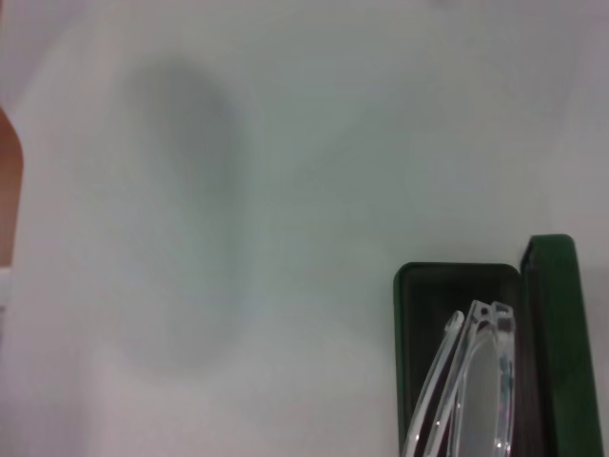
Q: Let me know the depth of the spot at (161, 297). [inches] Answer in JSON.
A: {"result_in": 12.3}
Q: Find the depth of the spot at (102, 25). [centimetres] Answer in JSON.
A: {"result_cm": 35.8}
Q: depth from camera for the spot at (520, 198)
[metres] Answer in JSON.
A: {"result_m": 0.342}
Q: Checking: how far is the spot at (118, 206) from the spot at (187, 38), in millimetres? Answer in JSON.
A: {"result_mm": 115}
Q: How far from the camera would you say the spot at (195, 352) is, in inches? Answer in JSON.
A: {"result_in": 12.0}
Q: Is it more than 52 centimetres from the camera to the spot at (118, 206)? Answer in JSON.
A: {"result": false}
